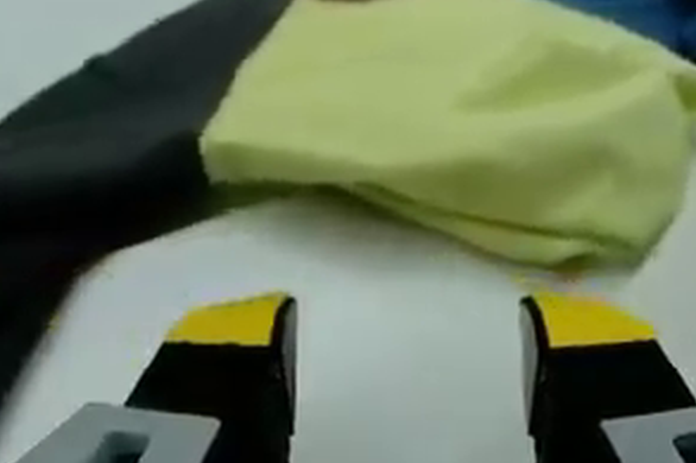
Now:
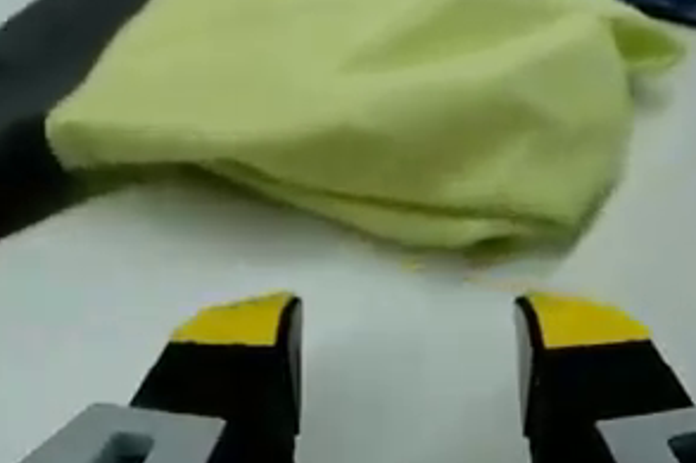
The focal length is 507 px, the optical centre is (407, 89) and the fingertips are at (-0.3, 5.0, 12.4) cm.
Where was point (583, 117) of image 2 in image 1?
[652, 160]
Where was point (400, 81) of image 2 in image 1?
[502, 122]
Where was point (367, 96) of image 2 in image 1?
[474, 133]
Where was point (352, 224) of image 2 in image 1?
[469, 241]
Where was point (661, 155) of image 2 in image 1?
out of view
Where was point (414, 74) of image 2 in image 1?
[514, 117]
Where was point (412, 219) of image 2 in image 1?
[515, 238]
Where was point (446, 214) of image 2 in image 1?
[542, 234]
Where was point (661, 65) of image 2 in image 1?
out of view
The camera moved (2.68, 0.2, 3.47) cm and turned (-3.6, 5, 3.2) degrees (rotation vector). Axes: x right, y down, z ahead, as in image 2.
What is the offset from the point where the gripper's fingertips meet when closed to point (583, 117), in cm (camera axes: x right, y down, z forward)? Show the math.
Match in image 1: (652, 160)
Lens distortion: too large to triangulate
Depth ≈ 17.9 cm
Right of the camera ≈ 6.5 cm
Down from the camera ≈ 1.0 cm
From the fingertips = (right, down, depth) − fingertips = (6.5, 1.0, 17.9) − (-0.3, 5.0, 12.4) = (6.8, -4.0, 5.5) cm
Is that point where the fingertips would close? no
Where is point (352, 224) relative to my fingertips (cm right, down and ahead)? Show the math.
Match in image 1: (469, 241)
Lens distortion: small
With the camera's turn undone = (469, 241) rotated by (3.6, -5, -3.2) degrees = (431, 204)
Parallax in x = 431 − 352 = 79 px
Pixels from centre = 431 − 407 = 24 px
Depth = (focal length × move right − pixels from centre × move ahead) / parallax = (507 × 2.68 − 24 × 3.47) / 79 = (1358.76 − 83.28) / 79 = 1275.48 / 79 = 16.1 cm
Right of the camera = (x − centre x) × depth / focal length = (352 − 407) × 16.1 / 507 = -1.7 cm
Down from the camera = (y − centre y) × depth / focal length = (224 − 89) × 16.1 / 507 = 4.3 cm
From the fingertips = (right, down, depth) − fingertips = (-1.7, 4.3, 16.1) − (-0.3, 5.0, 12.4) = (-1.4, -0.7, 3.7) cm
Is that point where the fingertips would close? no
